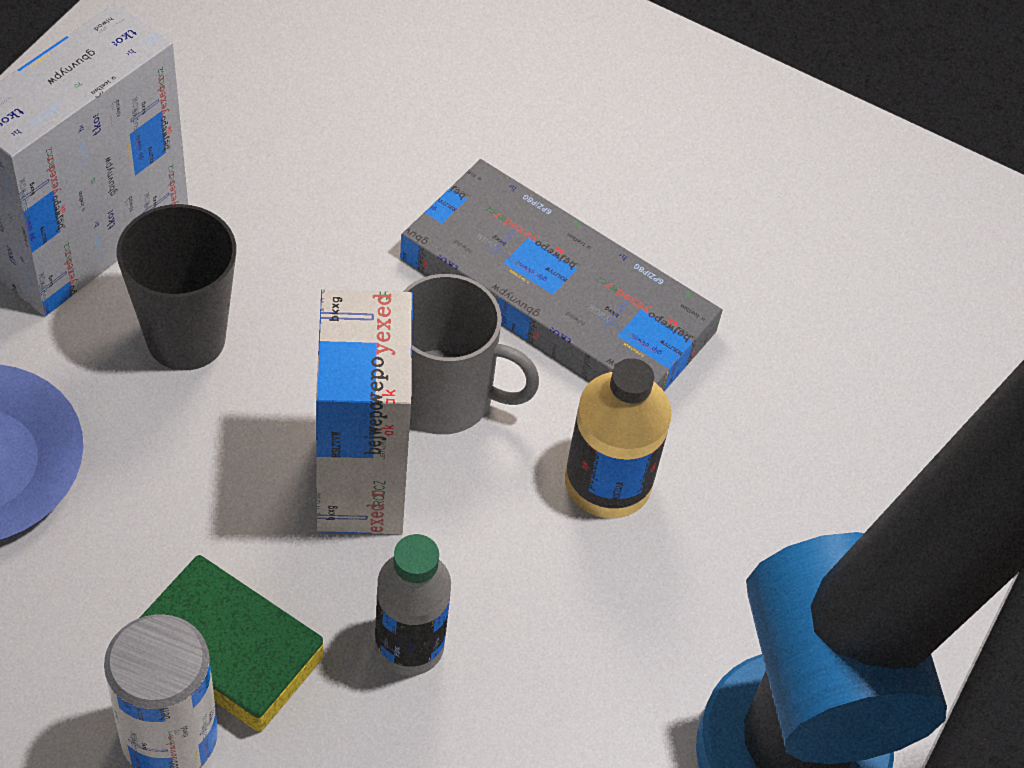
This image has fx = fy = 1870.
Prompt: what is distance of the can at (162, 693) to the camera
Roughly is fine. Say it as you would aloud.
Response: four feet

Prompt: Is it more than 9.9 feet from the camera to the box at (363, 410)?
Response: no

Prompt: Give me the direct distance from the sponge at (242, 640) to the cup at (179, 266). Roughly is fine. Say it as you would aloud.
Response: one foot

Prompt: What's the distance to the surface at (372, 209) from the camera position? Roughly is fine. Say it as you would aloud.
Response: five feet

